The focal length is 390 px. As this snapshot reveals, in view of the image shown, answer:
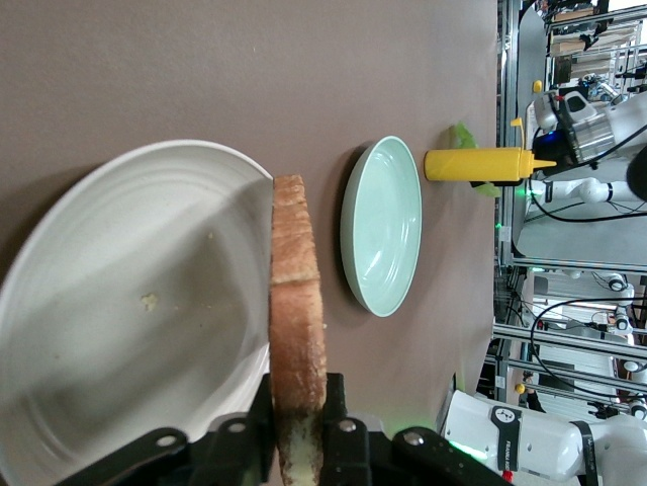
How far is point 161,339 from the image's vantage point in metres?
0.214

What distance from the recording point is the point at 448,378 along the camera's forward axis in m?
0.902

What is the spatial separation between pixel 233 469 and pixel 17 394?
0.123 meters

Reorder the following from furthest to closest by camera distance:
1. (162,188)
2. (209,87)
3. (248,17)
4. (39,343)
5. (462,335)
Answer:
(462,335)
(248,17)
(209,87)
(162,188)
(39,343)

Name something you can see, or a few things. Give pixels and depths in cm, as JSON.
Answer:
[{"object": "plate", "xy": [110, 334], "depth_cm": 18.7}, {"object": "slice", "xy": [296, 324], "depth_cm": 12.4}]

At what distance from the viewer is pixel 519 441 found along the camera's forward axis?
0.795 m

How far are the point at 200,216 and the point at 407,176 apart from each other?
0.327 meters

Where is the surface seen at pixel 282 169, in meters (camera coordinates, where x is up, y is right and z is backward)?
(0.064, -0.036, -0.321)

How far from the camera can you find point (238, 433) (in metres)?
0.114

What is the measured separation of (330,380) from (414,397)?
58.9 cm

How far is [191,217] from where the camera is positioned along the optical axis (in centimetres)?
23.0

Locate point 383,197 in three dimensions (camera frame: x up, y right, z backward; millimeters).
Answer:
(61, 70, -482)

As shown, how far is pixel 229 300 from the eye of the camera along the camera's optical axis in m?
0.259

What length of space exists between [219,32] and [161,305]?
17.9cm

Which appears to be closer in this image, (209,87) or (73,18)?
(73,18)

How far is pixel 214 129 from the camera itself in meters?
0.257

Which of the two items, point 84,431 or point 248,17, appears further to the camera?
point 248,17

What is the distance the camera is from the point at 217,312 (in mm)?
251
